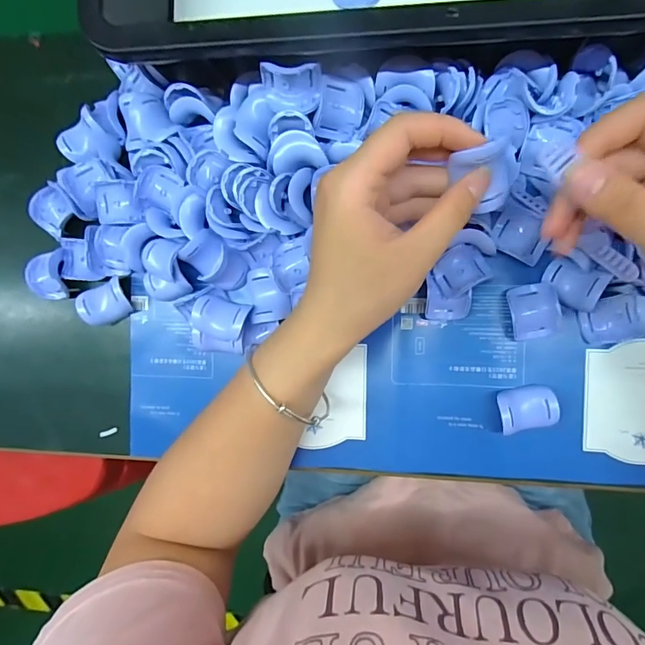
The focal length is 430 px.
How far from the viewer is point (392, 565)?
24.4cm

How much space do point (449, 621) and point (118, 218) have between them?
0.333m

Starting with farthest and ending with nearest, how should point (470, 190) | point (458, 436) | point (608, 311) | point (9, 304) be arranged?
point (9, 304) > point (458, 436) > point (608, 311) > point (470, 190)

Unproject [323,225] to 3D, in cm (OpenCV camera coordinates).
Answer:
(0.1, -4.8, 21.4)

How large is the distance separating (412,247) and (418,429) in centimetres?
17.0

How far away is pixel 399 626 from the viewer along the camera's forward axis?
199mm

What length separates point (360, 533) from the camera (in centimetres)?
35.8

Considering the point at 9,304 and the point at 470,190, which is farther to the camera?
the point at 9,304

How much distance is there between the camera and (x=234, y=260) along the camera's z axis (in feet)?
1.039

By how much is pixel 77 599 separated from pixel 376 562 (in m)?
0.172

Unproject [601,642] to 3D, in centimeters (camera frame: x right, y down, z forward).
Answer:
(13.2, 15.1, 18.9)

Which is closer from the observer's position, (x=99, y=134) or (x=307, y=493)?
(x=99, y=134)

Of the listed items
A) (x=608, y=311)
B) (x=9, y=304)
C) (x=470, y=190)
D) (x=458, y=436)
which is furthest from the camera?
(x=9, y=304)

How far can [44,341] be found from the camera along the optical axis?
0.359 metres

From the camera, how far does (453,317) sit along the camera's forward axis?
29.4cm

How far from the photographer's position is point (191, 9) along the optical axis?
0.327 metres

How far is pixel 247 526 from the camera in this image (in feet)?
0.958

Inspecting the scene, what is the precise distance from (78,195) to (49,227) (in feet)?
0.149

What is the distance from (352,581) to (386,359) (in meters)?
0.142

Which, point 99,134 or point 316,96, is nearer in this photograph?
point 316,96

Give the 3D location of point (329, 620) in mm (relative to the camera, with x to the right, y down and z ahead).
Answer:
(4, 145, 205)

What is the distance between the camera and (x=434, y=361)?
0.988ft

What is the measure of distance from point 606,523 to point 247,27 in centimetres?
52.3
